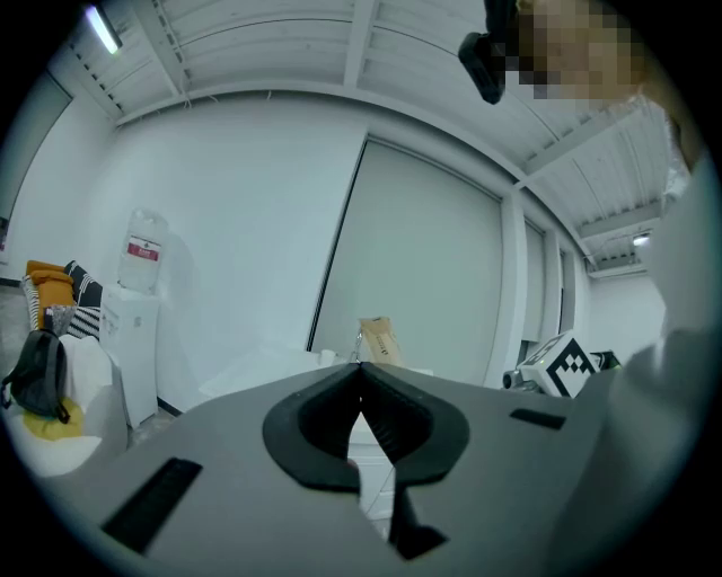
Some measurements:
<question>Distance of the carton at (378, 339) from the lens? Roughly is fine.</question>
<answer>approx. 234 mm</answer>
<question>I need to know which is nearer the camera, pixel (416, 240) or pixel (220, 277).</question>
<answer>pixel (220, 277)</answer>
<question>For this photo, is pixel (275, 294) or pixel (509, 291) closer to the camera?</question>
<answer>pixel (275, 294)</answer>
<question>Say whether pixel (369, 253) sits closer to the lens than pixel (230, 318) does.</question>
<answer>no</answer>
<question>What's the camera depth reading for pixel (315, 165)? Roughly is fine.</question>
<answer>approx. 915 mm</answer>
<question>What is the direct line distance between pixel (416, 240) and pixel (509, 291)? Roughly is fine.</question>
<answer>approx. 961 mm</answer>
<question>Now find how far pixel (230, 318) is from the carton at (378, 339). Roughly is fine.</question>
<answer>approx. 887 mm</answer>
